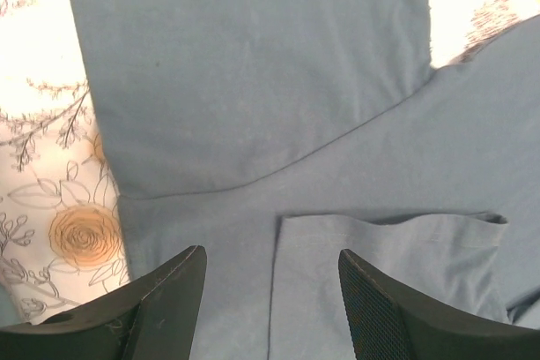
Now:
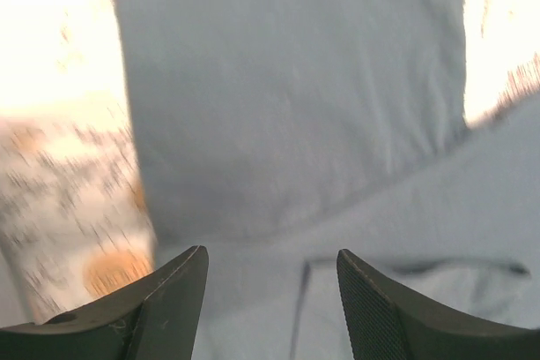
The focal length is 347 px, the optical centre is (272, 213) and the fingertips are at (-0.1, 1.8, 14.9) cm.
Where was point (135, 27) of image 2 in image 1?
out of view
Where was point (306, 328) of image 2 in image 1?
[283, 284]
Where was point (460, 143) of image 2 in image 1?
[429, 87]
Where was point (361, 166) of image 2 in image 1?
[329, 113]
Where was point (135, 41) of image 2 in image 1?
out of view
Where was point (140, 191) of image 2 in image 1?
[100, 145]
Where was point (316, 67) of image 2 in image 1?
[275, 9]
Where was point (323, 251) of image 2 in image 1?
[295, 203]
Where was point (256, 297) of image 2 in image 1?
[229, 253]
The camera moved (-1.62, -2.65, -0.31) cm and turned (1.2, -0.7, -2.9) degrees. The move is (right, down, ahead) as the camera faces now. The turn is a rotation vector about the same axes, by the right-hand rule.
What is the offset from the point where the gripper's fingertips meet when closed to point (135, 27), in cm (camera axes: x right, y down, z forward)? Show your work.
Same point in image 1: out of view, so can't triangulate
Depth by eye ~ 17.7 cm
Right of the camera ~ -7.1 cm
Down from the camera ~ -9.6 cm
From the fingertips = (right, down, depth) - fingertips = (-7.1, -9.6, 17.7) - (-0.1, 1.8, 14.9) = (-7.0, -11.4, 2.8) cm
Is that point where the fingertips would close? no
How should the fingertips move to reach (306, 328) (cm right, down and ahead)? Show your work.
Same point in image 1: (283, 284)
Lens distortion: small
Corrected for the turn = (283, 284) rotated by (-1.2, 0.7, 2.9) degrees = (283, 292)
Shift in y = 292 - 328 = -36 px
Pixels from centre = 292 - 213 = 79 px
Depth = (focal length * move down - pixels from centre * move ahead) / shift = (347 * (-2.65) - 79 * (-0.31)) / (-36) = (-919.55 - (-24.49)) / (-36) = -895.06 / (-36) = 24.9 cm
Right of the camera = (x - centre x) * depth / focal length = (306 - 272) * 24.9 / 347 = 2.4 cm
Down from the camera = (y - centre y) * depth / focal length = (328 - 213) * 24.9 / 347 = 8.3 cm
From the fingertips = (right, down, depth) - fingertips = (2.4, 8.3, 24.9) - (-0.1, 1.8, 14.9) = (2.5, 6.5, 10.0) cm
Is that point where the fingertips would close? no
